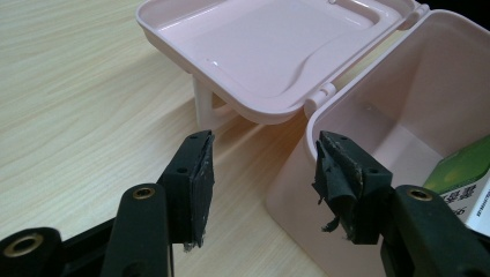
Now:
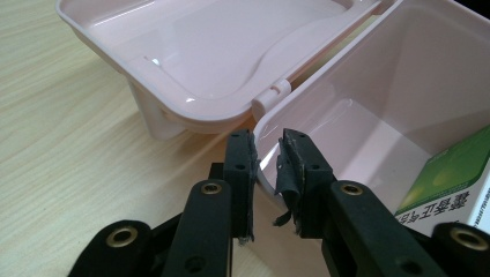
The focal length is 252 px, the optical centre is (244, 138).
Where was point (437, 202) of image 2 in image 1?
[447, 194]
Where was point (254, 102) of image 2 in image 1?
[308, 100]
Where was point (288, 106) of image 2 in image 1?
[332, 105]
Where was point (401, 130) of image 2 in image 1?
[416, 134]
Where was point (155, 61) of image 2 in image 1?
[215, 63]
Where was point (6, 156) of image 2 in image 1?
[74, 139]
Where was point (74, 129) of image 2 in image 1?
[128, 119]
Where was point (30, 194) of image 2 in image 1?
[95, 172]
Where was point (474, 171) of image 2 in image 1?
[481, 169]
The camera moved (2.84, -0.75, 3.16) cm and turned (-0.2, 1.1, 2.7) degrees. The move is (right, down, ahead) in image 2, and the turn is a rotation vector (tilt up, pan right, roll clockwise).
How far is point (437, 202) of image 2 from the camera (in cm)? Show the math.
Same point in image 1: (447, 194)
Lens distortion: small
Without the rotation = (447, 194) rotated by (0.2, -1.1, -2.7) degrees = (441, 183)
Disparity in y = 183 - 202 = -19 px
Pixels from centre = 183 - 138 = 45 px
Depth = (focal length * move down - pixels from centre * move ahead) / disparity = (252 * (-0.75) - 45 * 3.16) / (-19) = (-189 - 142.2) / (-19) = -331.2 / (-19) = 17.4 cm
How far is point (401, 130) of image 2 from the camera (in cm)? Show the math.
Same point in image 1: (416, 134)
Lens distortion: small
Without the rotation = (416, 134) rotated by (0.2, -1.1, -2.7) degrees = (409, 125)
Disparity in x = 409 - 401 = 8 px, too small to triangulate
Depth ~ 27.6 cm
